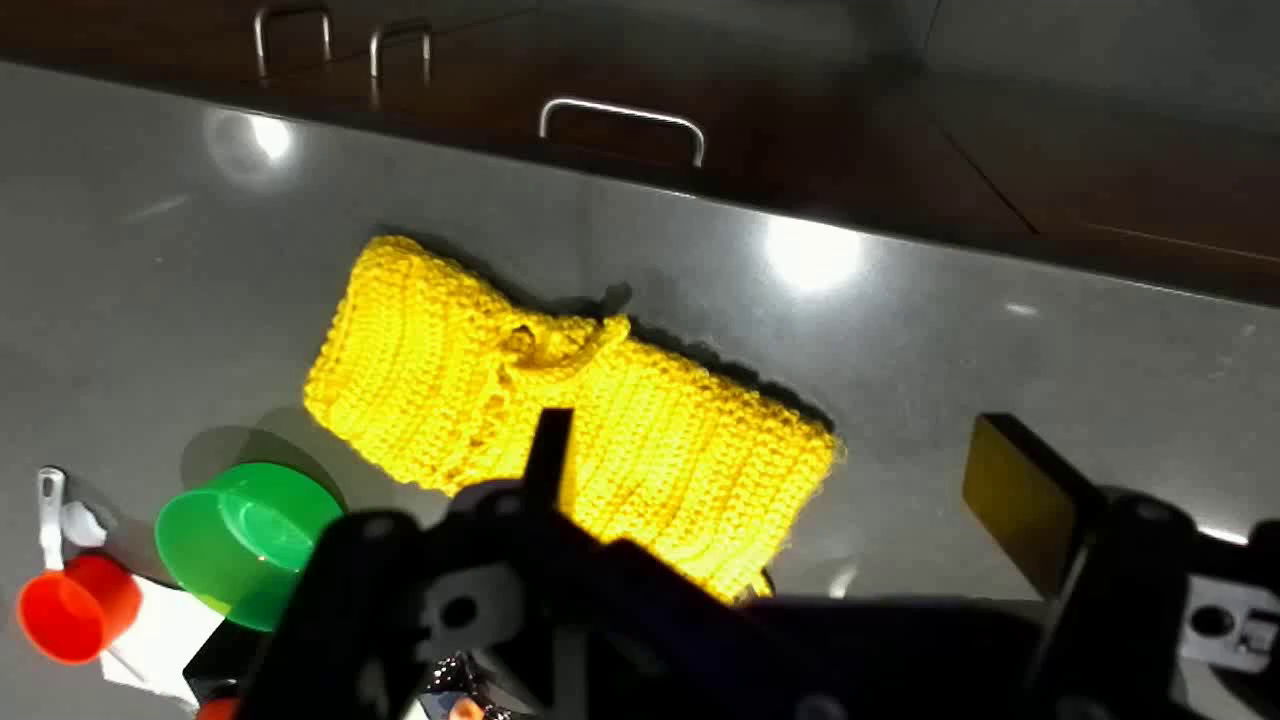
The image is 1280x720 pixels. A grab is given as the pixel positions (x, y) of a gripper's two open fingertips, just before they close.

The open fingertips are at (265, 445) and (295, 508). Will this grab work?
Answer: Yes

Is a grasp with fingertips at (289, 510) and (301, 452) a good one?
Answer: Yes

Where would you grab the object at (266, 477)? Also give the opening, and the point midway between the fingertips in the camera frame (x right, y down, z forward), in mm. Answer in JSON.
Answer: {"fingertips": [[227, 440], [342, 509]], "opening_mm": 83, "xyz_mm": [-228, 73, 470]}

